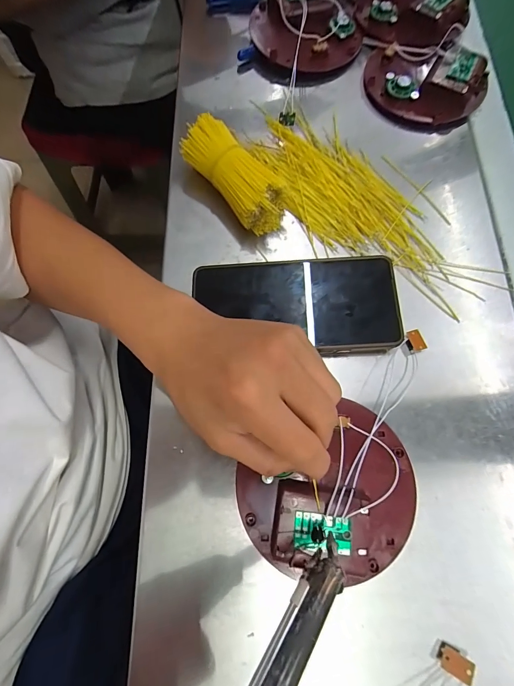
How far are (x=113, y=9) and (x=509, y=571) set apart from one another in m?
0.77

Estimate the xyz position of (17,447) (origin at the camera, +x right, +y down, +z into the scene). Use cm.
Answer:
(-16.6, 7.2, 22.8)

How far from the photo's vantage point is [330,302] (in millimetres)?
261

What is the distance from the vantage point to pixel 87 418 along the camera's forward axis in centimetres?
30.3

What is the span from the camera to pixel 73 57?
517mm

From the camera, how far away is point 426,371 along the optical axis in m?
0.26

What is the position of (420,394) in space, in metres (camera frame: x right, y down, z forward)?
(0.129, 0.041, 0.260)

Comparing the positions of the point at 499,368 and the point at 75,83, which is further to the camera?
the point at 75,83

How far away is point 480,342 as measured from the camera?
26.3 centimetres

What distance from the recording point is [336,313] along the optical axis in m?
0.26

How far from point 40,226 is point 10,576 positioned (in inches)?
10.43

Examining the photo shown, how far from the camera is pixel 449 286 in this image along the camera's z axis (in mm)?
276

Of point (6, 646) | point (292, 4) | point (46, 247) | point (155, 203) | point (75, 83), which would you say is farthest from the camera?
point (155, 203)

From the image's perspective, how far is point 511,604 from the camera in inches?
8.39

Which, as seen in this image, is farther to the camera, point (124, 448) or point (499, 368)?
point (124, 448)

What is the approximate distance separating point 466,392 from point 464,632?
15.6 centimetres

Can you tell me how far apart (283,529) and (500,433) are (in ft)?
0.58

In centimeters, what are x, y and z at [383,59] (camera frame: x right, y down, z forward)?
(12.7, -28.6, 33.2)

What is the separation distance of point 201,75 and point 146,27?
0.327 feet

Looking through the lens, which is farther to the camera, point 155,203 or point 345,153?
point 155,203

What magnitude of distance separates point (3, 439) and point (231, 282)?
0.640ft

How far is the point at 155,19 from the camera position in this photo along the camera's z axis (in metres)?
0.48

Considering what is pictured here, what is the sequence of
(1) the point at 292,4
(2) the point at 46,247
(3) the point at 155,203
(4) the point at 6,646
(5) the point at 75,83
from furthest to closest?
(3) the point at 155,203
(5) the point at 75,83
(1) the point at 292,4
(4) the point at 6,646
(2) the point at 46,247
